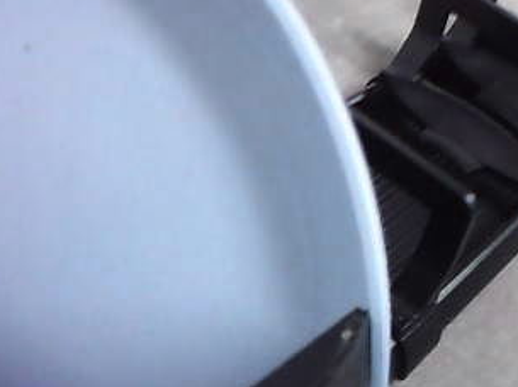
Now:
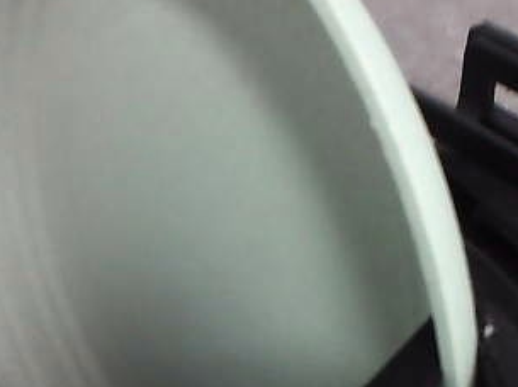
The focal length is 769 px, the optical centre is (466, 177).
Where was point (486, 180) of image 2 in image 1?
[497, 68]
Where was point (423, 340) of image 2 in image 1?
on the gripper
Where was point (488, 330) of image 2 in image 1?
on the gripper
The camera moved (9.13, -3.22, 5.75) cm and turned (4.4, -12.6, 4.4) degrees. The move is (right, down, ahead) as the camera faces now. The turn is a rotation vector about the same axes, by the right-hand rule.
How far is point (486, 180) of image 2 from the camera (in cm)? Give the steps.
Match in image 1: (497, 68)
Lens distortion: small
Without the rotation = (497, 68) rotated by (-4.4, 12.6, -4.4) degrees = (663, 117)
Shift in x = 663 - 486 = 177 px
Pixels from centre = 663 - 466 = 197 px
Depth = (focal length · move right - pixels from centre · move ahead) / shift = (769 · 9.13 - 197 · 5.75) / 177 = (7020.97 - 1132.75) / 177 = 5888.22 / 177 = 33.3 cm
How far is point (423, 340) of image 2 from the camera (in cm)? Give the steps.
Match in image 1: it moves with the camera, so can't triangulate
Depth ≈ 11.4 cm
